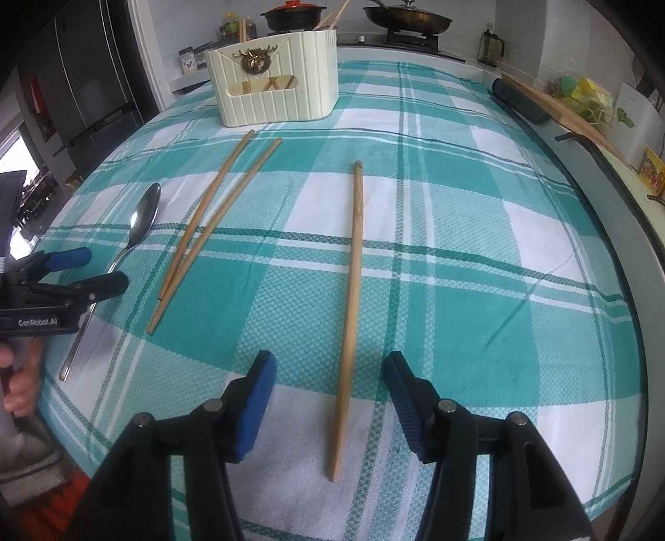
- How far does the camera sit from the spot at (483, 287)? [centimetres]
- The z-distance from the camera to the spot at (483, 287) is 14.0 cm.
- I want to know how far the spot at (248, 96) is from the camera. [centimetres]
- The camera is separated from the spot at (248, 96) by 24.6 cm.
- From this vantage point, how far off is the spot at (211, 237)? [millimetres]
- From the lens, the spot at (211, 237) is about 175 mm away.
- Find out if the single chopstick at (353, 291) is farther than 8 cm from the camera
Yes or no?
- yes
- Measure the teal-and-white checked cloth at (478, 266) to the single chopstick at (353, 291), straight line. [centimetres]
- The straight-line distance between the teal-and-white checked cloth at (478, 266) and the single chopstick at (353, 291) is 8.7 cm.
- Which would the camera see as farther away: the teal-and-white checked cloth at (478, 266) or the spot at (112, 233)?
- Of the pair the teal-and-white checked cloth at (478, 266) and the spot at (112, 233), the one farther out is the spot at (112, 233).
